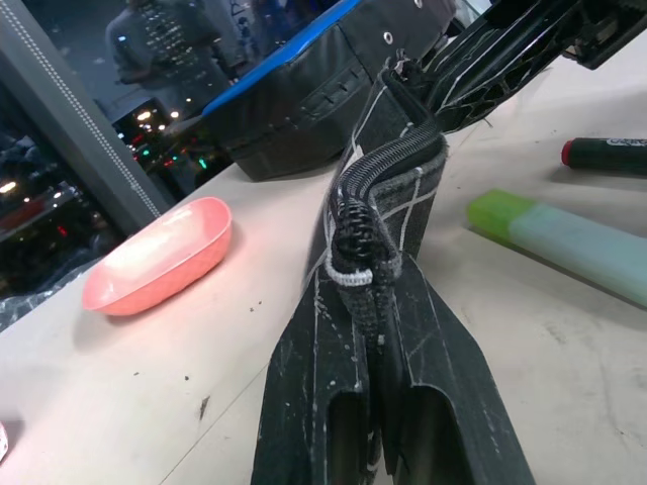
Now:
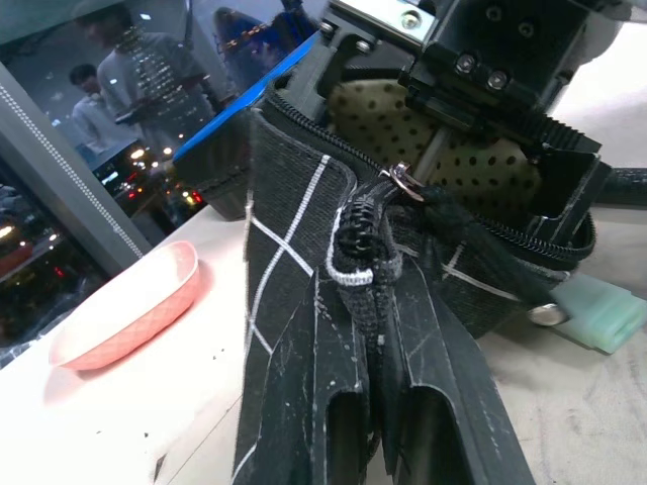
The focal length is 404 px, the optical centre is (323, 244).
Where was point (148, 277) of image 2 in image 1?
[173, 232]
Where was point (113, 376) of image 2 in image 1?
[145, 324]
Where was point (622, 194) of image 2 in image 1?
out of view
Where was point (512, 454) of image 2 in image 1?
on the gripper
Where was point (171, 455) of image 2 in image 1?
[215, 396]
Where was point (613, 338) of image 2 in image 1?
out of view
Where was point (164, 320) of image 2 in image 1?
[196, 273]
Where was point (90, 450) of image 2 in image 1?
[131, 389]
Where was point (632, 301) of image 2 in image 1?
out of view
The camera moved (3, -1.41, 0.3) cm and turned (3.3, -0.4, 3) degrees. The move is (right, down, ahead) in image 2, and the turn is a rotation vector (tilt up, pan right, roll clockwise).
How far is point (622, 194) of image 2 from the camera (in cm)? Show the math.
In image 1: out of view, so can't triangulate
Depth ≈ 19.6 cm
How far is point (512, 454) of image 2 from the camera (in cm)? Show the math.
In image 1: it moves with the camera, so can't triangulate
Depth ≈ 5.3 cm
